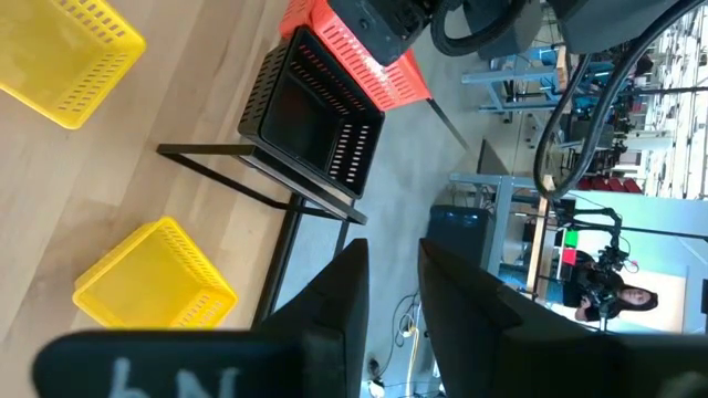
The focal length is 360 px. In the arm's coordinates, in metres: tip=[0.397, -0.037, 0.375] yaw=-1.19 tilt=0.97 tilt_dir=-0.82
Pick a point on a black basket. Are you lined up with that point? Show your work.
Black basket: pixel (313, 116)
Where the gripper would land if lowered vertically: (38, 202)
Offset right in the picture ≈ 0.208 m
Offset up in the picture ≈ 0.092 m
Picture right, in the arm's axes = (cos(yaw), sin(yaw)) = (cos(-1.19), sin(-1.19)) = (0.372, -0.928)
Picture up, in the arm's axes = (-sin(yaw), cos(yaw)) = (0.928, 0.372)
Move = offset right * picture right + offset up * picture up = 0.208 * (0.372, -0.928) + 0.092 * (0.928, 0.372) = (0.163, -0.159) m
New position = tip + move = (0.397, -0.037) + (0.163, -0.159) = (0.560, -0.196) m
Distance to move = sqrt(0.163^2 + (-0.159)^2) = 0.228 m
Lined up (within 0.02 m)? 0.228 >= 0.02, so no
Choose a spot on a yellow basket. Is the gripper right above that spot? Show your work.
Yellow basket: pixel (72, 48)
Where the gripper would land if lowered vertically: (38, 202)
Offset right in the picture ≈ 0.030 m
Offset up in the picture ≈ 0.150 m
Picture right, in the arm's axes = (cos(yaw), sin(yaw)) = (cos(-1.19), sin(-1.19)) = (0.372, -0.928)
Picture up, in the arm's axes = (-sin(yaw), cos(yaw)) = (0.928, 0.372)
Move = offset right * picture right + offset up * picture up = 0.030 * (0.372, -0.928) + 0.150 * (0.928, 0.372) = (0.150, 0.028) m
New position = tip + move = (0.397, -0.037) + (0.150, 0.028) = (0.547, -0.009) m
Distance to move = sqrt(0.150^2 + 0.028^2) = 0.153 m
Lined up (within 0.02 m)? 0.153 >= 0.02, so no
